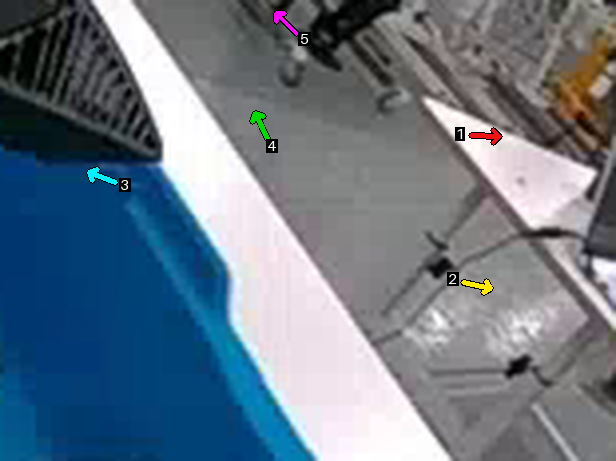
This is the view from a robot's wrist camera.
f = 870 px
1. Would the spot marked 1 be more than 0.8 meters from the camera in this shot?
yes
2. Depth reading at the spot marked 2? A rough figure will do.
Its depth is about 3.1 meters.
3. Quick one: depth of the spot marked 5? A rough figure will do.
Its depth is about 3.4 meters.
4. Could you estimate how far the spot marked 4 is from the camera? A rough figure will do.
It's about 2.7 meters away.
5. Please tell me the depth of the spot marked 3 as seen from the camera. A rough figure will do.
About 0.3 meters from the camera.
